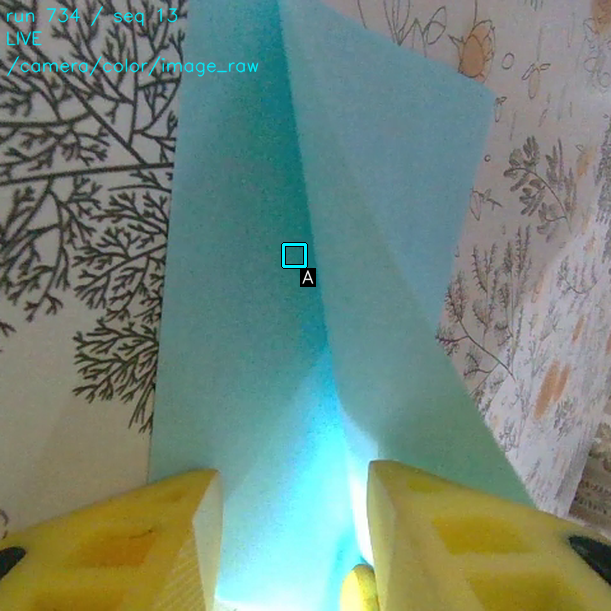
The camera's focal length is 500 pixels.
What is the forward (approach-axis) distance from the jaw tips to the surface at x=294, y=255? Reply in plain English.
Around 0.021 meters to go.
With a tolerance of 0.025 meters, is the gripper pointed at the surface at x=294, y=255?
no
